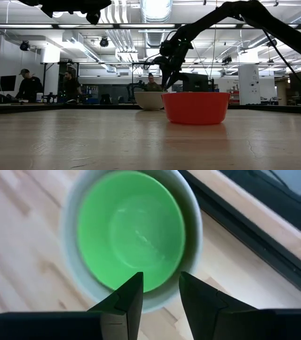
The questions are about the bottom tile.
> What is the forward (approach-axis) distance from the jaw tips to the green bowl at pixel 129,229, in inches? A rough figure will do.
4 in
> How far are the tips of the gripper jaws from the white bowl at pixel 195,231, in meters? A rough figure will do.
0.05 m
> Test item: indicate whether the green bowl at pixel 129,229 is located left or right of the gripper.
left
